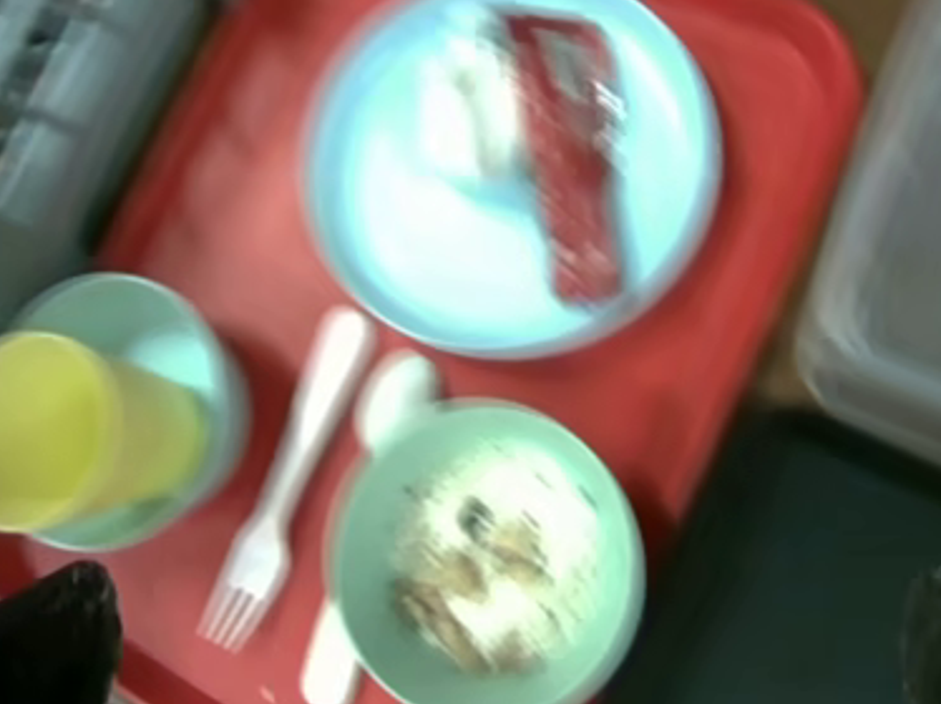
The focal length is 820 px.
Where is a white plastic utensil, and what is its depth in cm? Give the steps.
Pixel: (345, 340)
Edge pixels: (224, 647), (358, 313)
Size in the image = √((358 − 224)² + (647 − 313)²) = 360 px
Physical size ≈ 16.1 cm
Depth = focal length × physical size ÷ size in the image = 820 × 16.1 ÷ 360 = 36.7 cm
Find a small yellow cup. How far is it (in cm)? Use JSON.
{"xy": [66, 431], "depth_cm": 33.4}
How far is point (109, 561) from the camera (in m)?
0.384
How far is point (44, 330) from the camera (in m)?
0.365
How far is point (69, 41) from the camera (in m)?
0.362
